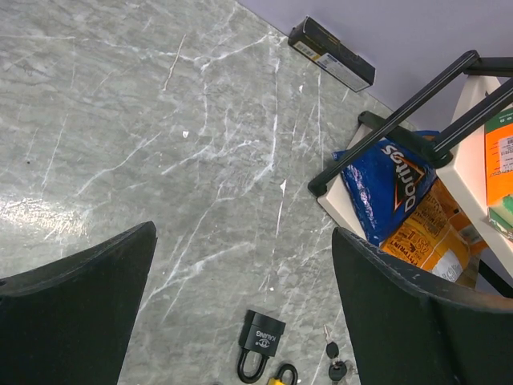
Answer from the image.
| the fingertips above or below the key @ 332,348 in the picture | above |
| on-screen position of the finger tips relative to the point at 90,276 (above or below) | above |
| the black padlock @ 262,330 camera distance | 419mm |
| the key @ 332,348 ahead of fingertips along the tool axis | 50mm |
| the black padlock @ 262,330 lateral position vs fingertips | 15mm right |
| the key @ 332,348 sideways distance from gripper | 130mm right |
